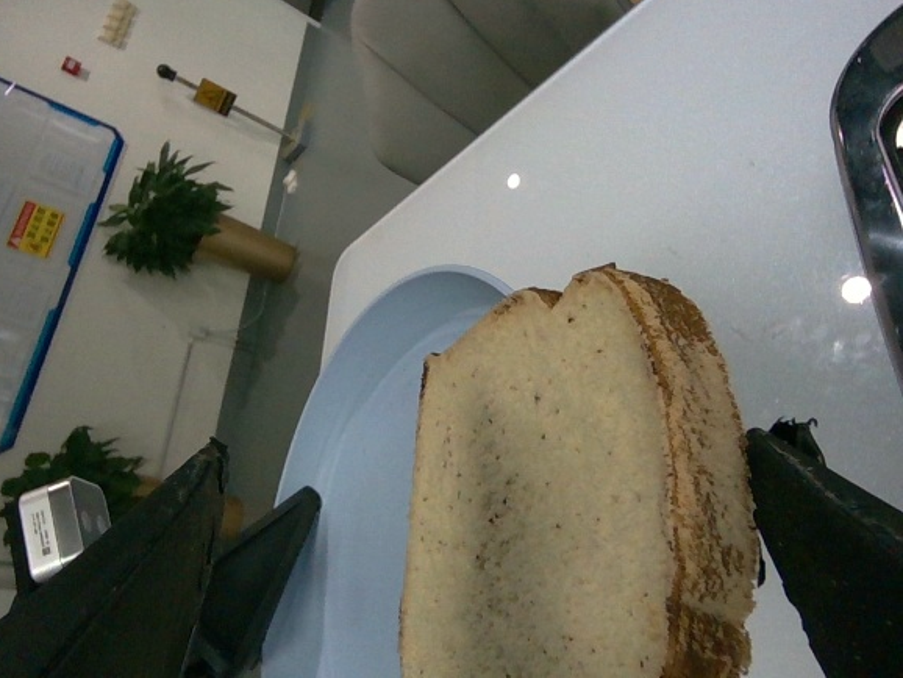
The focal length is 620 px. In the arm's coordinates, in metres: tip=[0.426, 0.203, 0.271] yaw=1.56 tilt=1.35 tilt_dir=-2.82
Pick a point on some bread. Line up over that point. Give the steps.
Bread: pixel (574, 491)
Where the gripper would land: (568, 485)
Gap right in the picture ≈ 0.000 m
Gap up in the picture ≈ -0.001 m
Picture right, in the arm's axes = (cos(yaw), sin(yaw)) = (cos(1.56), sin(1.56)) = (0.011, 1.000)
Picture up, in the arm's axes = (-sin(yaw), cos(yaw)) = (-1.000, 0.011)
Move = gap right * picture right + gap up * picture up = 0.000 * (0.011, 1.000) + (-0.001) * (-1.000, 0.011) = (0.001, 0.000) m
New position = tip + move = (0.426, 0.203) + (0.001, 0.000) = (0.427, 0.203) m
Length of the move = sqrt(0.001^2 + 0.000^2) = 0.001 m
Lined up already (within 0.02 m)? 0.001 < 0.02, so yes
